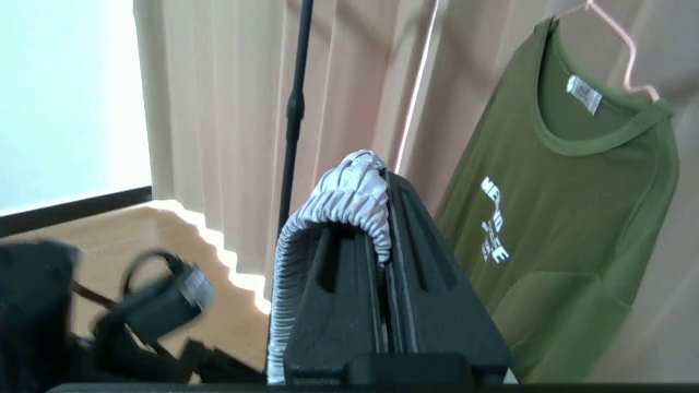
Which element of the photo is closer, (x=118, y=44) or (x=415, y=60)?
(x=415, y=60)

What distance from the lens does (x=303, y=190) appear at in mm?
982

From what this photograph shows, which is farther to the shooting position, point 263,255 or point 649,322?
point 263,255

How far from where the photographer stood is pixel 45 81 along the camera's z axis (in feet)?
4.158

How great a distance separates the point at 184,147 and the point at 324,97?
619 mm

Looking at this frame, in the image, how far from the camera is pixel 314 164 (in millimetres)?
876

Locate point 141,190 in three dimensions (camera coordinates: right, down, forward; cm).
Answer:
(-94.4, -3.2, 161.2)

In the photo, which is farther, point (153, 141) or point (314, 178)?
point (153, 141)

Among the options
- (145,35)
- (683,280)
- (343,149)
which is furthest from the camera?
(145,35)

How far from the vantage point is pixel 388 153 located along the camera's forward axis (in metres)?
0.718

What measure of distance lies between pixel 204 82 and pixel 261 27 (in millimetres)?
284

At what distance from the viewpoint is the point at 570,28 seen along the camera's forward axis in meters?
0.473

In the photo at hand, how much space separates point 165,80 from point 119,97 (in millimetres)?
470

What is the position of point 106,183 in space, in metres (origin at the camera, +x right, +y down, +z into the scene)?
(-1.085, -0.061, 1.580)

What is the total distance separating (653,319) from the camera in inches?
20.82

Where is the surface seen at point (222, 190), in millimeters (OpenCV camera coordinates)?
(-383, -21, 1080)

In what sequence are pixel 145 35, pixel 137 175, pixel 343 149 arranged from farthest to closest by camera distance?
pixel 137 175 > pixel 145 35 > pixel 343 149

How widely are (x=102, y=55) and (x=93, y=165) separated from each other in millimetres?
483

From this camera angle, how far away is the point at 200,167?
1152 mm

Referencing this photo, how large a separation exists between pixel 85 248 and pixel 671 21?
1.728m

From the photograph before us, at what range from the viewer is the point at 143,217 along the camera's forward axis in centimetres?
153.1

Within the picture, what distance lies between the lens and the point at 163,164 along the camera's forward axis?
4.265 feet

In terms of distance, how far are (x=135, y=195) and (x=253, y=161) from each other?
37.41 inches
